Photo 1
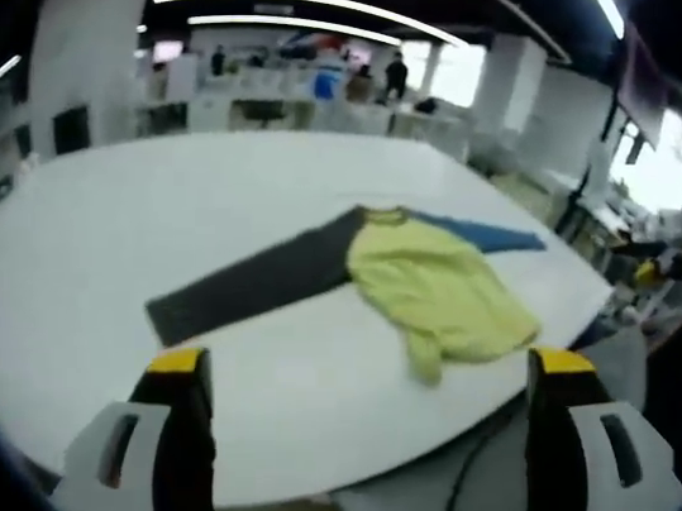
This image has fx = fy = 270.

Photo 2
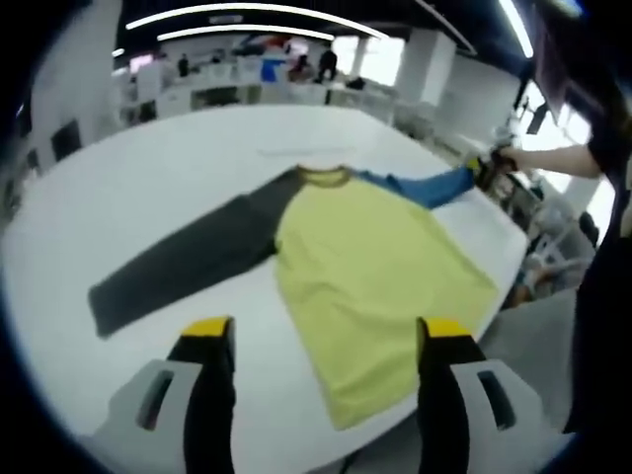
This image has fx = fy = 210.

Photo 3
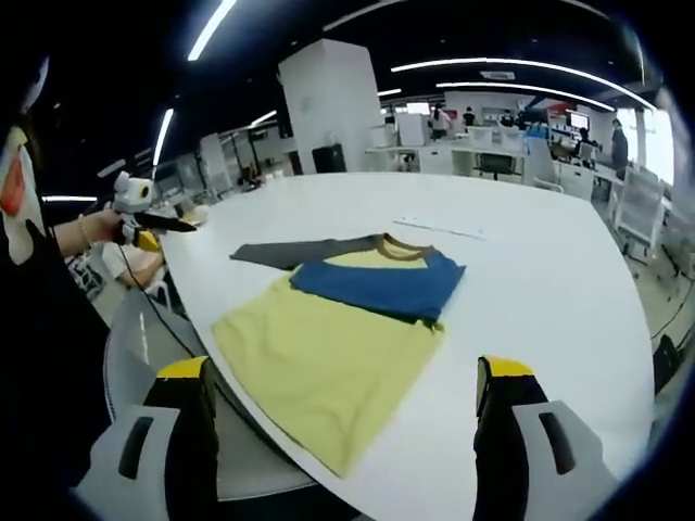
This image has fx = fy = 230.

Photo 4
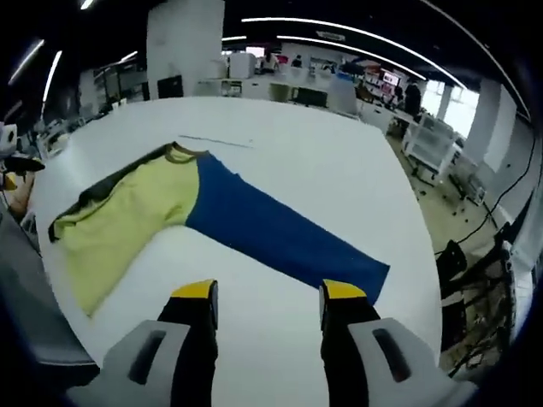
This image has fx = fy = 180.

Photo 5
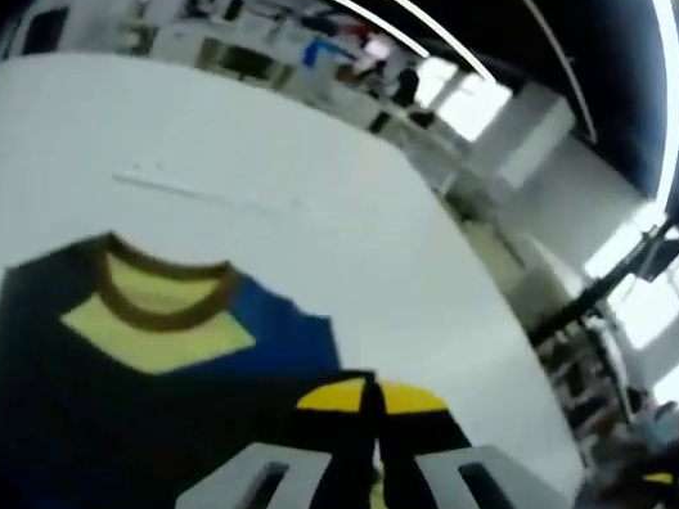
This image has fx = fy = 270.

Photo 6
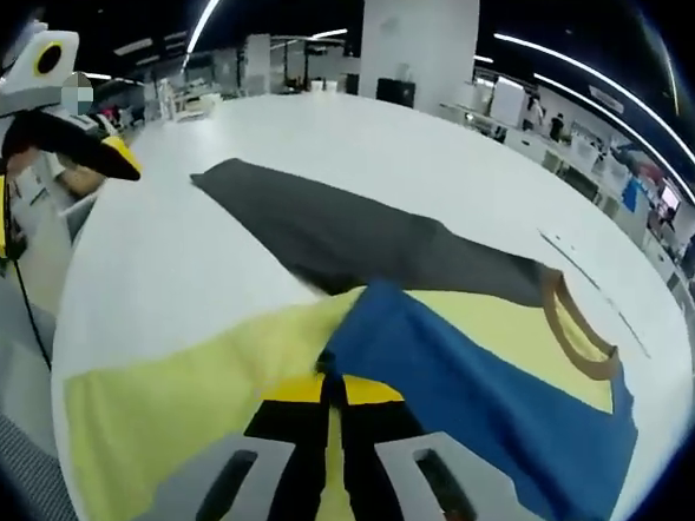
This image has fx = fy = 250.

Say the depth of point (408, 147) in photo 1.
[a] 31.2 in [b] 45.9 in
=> [b]
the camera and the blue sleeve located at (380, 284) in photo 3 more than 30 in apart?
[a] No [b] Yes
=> [a]
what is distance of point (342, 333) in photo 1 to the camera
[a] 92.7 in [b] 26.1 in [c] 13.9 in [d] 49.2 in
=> [c]
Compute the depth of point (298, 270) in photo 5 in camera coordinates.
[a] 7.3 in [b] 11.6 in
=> [b]
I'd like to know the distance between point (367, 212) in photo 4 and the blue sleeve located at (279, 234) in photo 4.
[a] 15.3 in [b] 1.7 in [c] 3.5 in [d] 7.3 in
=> [d]
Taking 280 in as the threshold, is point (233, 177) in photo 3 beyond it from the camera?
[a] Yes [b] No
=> [b]
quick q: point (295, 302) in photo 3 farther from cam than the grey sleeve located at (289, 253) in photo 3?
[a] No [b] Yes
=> [a]
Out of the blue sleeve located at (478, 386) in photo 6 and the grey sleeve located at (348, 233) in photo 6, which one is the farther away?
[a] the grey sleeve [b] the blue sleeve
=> [a]
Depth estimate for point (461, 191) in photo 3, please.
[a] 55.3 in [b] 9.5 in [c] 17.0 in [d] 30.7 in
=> [d]
